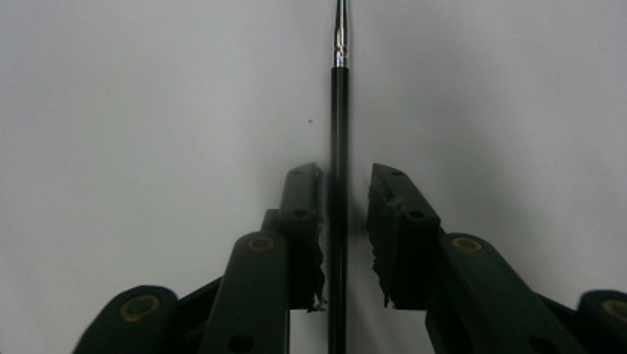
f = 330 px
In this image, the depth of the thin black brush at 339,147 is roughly 10.9 cm.
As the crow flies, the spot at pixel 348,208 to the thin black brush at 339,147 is 2.0 cm.
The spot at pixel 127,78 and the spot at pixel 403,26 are 9.5 cm apart.
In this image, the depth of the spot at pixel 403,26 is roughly 11.1 cm.
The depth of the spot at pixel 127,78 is 11.1 cm.
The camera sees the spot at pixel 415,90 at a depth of 11.1 cm.
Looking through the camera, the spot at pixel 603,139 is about 11.1 cm away.
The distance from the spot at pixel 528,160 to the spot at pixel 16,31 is 17.9 cm.
